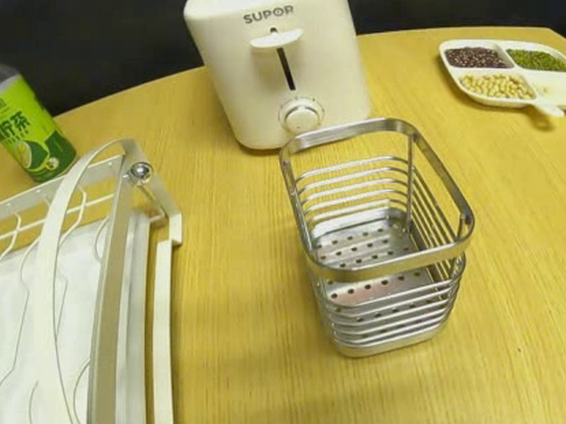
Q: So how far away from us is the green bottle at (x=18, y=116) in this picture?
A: 39.3 centimeters
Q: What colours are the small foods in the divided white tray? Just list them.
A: Dark red, green and pale yellow
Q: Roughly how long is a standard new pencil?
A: A standard new pencil is about 19 centimetres long.
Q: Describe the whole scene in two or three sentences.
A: A silver metal basket stands on a light wooden table, with a white SUPOR toaster behind it. A white wire rack is on the left near a green-labelled bottle. A divided white tray of beans or similar small foods sits at the back right.
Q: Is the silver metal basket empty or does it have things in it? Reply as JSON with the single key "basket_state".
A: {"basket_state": "empty"}
